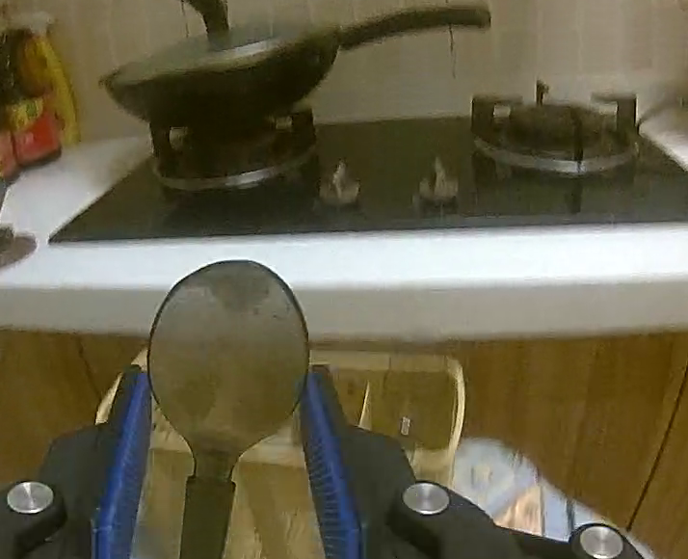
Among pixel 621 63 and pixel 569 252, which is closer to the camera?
pixel 569 252

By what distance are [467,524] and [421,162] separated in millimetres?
637

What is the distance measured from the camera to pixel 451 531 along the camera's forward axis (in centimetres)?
7.5

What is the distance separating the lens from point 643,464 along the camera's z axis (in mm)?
549

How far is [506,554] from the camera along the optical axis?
72 millimetres

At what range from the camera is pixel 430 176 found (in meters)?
0.646

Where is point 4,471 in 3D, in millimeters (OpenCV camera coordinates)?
(-450, 274, 684)

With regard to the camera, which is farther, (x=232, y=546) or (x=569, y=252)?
(x=569, y=252)

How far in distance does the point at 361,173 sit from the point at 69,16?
68.5 cm

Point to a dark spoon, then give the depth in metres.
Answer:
(228, 359), 0.119 metres

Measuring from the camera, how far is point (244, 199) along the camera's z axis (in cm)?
64.0

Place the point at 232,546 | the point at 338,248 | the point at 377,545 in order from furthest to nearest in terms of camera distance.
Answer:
the point at 338,248 → the point at 232,546 → the point at 377,545

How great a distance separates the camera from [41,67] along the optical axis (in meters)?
0.902

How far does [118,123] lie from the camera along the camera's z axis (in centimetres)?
102.8

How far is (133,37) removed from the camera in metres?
0.949

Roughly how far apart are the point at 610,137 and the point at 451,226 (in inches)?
11.96

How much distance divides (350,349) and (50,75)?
806 mm

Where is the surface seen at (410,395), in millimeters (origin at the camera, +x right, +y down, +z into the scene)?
(37, 61, 311)
